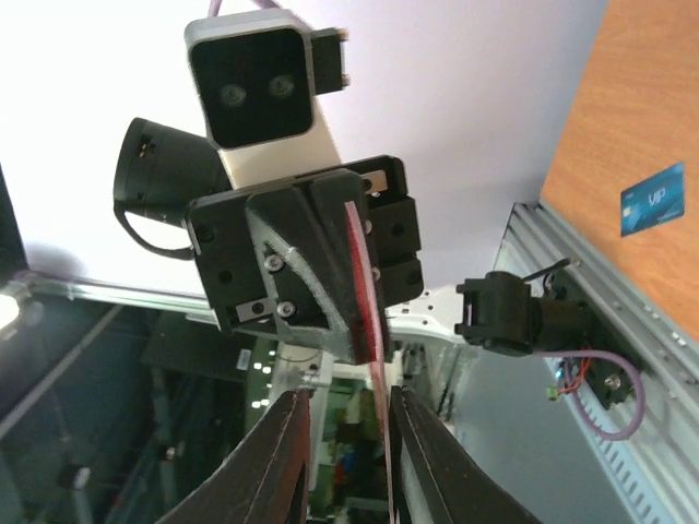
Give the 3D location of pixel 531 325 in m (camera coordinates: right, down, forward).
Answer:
(0.206, 0.075, 0.477)

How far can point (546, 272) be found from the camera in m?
0.582

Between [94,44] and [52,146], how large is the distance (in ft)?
0.660

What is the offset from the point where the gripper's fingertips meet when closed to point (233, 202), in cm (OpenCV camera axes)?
(-4.6, -5.7, 7.8)

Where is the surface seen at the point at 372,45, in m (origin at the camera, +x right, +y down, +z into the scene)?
(0.041, -0.327, 0.654)

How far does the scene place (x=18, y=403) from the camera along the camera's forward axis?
2778mm

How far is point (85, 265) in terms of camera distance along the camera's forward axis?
33.96 inches

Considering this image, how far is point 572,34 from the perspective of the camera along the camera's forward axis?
633mm

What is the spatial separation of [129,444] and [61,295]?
3959 millimetres

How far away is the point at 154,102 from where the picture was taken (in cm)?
70.0

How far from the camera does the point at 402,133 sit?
2.351ft

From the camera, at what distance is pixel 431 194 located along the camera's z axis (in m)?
0.767

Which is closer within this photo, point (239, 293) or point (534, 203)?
point (239, 293)

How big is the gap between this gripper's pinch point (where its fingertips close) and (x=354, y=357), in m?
0.026

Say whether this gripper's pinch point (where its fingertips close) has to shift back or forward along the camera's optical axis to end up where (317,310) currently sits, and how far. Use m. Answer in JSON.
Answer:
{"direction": "forward", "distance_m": 0.082}

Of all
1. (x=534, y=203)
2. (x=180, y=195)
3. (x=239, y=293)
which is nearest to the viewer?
(x=239, y=293)

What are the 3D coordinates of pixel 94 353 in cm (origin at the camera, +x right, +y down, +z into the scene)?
(-204.9, 76.7, 346.3)

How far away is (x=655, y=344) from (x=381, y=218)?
35.7 cm

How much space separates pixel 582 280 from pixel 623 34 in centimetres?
29.8

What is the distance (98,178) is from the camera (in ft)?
2.524

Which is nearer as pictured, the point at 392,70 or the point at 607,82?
the point at 607,82

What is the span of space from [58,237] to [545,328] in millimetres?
871

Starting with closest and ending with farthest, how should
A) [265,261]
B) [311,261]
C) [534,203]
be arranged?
[311,261] → [265,261] → [534,203]

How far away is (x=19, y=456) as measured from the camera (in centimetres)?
282.2

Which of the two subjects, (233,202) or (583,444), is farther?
(583,444)

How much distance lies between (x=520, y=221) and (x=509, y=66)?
24.9 cm

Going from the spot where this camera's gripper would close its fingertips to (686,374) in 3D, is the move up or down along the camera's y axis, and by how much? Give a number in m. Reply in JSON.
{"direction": "down", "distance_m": 0.066}
